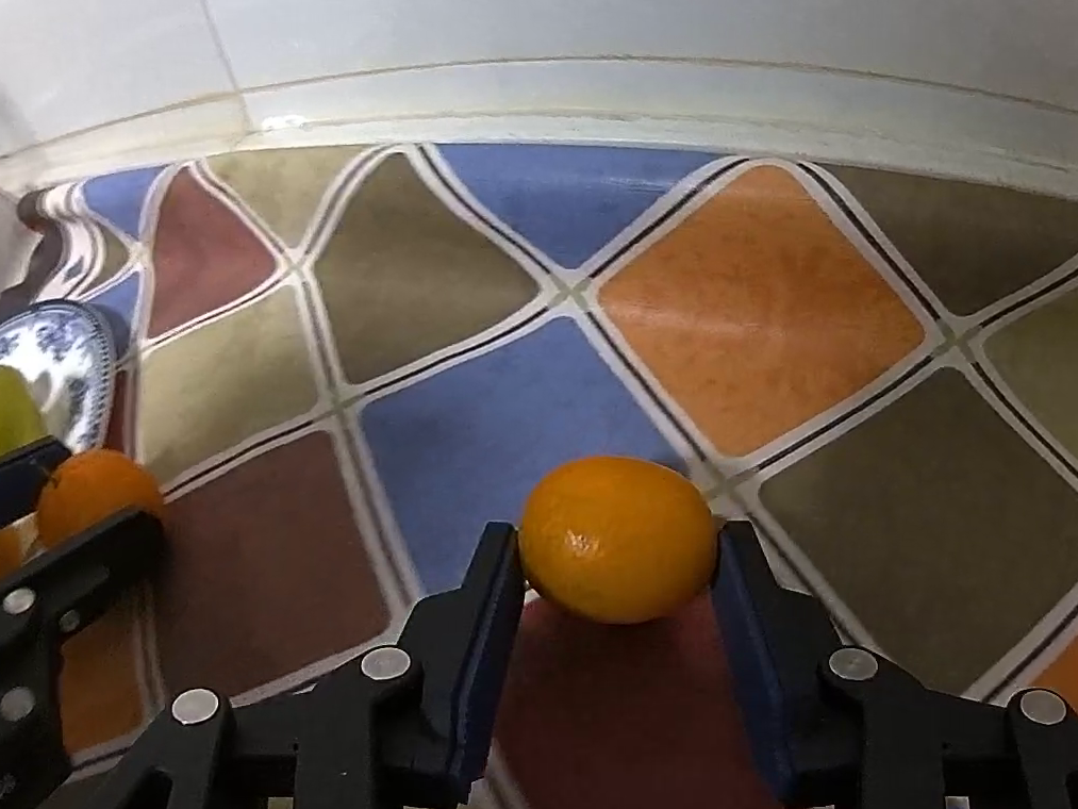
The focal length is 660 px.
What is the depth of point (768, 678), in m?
0.077
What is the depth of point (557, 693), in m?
0.121
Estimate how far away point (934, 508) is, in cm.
13.9
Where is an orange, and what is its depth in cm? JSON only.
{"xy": [616, 535], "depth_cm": 10.7}
